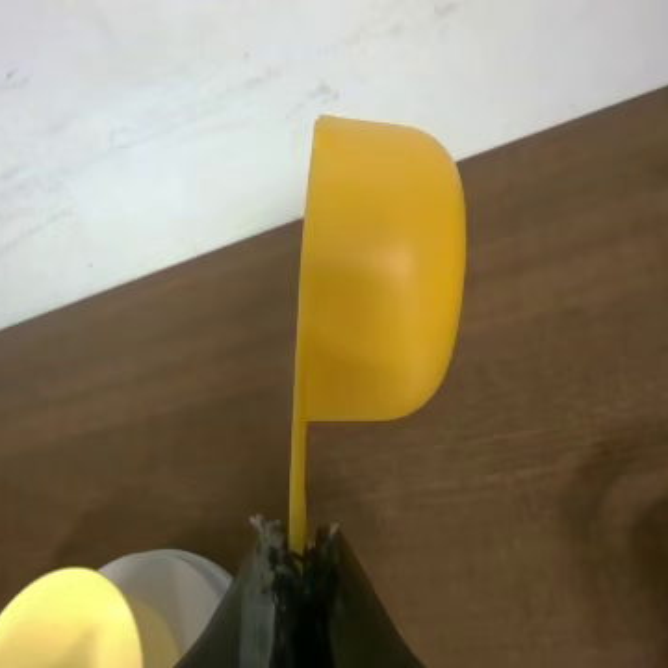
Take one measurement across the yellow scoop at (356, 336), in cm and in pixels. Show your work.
True size ≈ 2.8 cm
Endpoints: (297, 332), (451, 344)
Size in pixels = √((451 − 297)² + (344 − 332)²) = 154 px
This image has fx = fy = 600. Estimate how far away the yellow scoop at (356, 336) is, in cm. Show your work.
Distance = focal length × true size ÷ size in pixels = 600 × 2.8 ÷ 154 = 10.9 cm
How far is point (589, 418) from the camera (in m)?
0.32
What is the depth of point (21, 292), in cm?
57.8
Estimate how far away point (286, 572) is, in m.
0.08
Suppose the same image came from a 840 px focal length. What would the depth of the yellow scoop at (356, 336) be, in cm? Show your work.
Distance = focal length × true size ÷ size in pixels = 840 × 2.8 ÷ 154 = 15.3 cm
